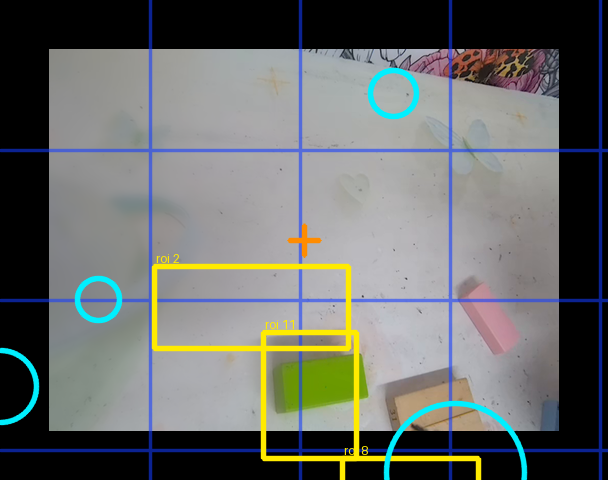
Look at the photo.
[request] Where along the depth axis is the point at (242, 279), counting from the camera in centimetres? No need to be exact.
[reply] 28
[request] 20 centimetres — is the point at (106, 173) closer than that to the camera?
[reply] no
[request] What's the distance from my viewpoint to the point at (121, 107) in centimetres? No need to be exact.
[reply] 31
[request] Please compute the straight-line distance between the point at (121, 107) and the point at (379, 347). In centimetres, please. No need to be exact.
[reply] 29
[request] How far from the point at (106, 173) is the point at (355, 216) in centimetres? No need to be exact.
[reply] 21
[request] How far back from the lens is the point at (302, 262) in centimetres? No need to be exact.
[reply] 30
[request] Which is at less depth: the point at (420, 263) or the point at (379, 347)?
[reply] point at (379, 347)
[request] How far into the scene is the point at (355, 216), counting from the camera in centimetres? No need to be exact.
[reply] 34
